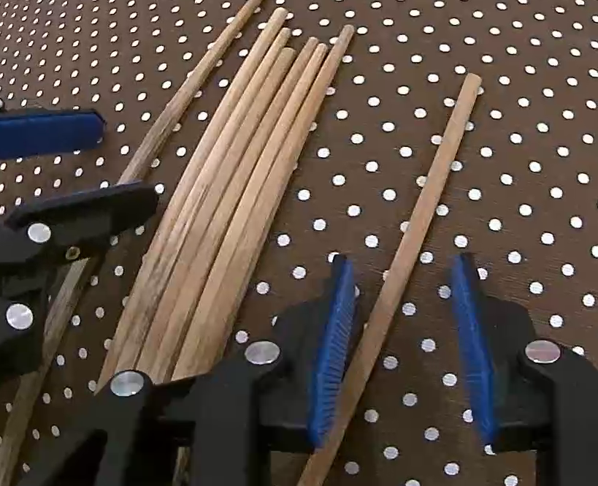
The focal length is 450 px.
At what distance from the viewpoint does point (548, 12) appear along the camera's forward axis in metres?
0.149

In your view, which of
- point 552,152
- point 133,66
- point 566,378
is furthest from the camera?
point 133,66

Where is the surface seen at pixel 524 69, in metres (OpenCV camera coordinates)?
(0.083, -0.063, 0.143)

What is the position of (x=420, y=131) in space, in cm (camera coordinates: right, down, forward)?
(4.1, -3.7, 14.4)

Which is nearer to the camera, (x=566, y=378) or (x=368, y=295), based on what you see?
(x=566, y=378)

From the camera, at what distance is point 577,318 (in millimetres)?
113

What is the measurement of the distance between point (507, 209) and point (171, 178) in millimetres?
116

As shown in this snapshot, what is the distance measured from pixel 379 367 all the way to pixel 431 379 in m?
0.015

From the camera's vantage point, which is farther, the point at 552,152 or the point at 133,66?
the point at 133,66

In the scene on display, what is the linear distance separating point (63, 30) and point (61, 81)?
4.3 cm

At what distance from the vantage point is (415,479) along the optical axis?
0.364ft

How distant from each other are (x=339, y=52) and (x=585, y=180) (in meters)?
0.102

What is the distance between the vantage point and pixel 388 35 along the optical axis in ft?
0.527

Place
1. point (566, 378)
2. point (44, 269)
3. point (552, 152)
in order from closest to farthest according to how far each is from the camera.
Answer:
point (566, 378)
point (44, 269)
point (552, 152)

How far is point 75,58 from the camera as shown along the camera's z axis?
198 mm

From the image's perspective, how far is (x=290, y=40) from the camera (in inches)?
6.70

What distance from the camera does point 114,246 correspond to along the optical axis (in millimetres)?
155

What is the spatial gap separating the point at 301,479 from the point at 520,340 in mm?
75

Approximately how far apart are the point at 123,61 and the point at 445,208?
15.6 cm

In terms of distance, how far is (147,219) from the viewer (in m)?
0.153

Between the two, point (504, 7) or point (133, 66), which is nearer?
point (504, 7)

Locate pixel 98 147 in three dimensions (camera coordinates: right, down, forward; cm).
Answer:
(-8.5, -3.5, 17.2)

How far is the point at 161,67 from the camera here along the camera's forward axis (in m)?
0.181
